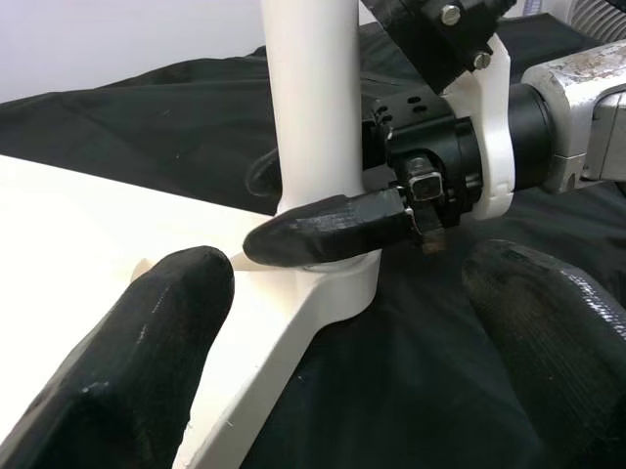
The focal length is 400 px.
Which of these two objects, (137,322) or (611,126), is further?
(611,126)

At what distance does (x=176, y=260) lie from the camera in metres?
0.08

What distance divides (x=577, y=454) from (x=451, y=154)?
95 mm

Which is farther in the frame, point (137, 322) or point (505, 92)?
point (505, 92)

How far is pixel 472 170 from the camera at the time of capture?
136 millimetres

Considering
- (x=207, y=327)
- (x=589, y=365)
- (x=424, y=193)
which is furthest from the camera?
(x=424, y=193)

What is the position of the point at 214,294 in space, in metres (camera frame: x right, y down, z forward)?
(-0.022, 0.013, 0.086)

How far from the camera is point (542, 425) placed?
0.07 metres

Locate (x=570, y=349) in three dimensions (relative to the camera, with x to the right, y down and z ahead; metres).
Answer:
(0.039, 0.018, 0.061)

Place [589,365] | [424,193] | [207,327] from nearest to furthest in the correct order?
[589,365] → [207,327] → [424,193]

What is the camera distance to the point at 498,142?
13.1cm

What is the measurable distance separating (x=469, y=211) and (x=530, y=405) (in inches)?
3.34

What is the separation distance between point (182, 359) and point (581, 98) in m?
0.14

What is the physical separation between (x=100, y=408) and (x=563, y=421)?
69 millimetres

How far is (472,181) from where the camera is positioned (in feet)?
0.45

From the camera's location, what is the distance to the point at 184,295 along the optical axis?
7.2 centimetres

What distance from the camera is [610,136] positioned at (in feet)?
0.43

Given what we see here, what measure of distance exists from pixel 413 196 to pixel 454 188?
0.067 ft

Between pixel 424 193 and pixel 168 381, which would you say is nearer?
pixel 168 381

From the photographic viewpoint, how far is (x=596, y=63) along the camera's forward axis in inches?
5.24

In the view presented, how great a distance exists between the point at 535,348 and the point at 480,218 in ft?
0.28

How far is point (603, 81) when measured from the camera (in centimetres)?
12.9

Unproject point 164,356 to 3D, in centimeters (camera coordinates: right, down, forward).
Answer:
(-2.4, 1.9, 6.2)
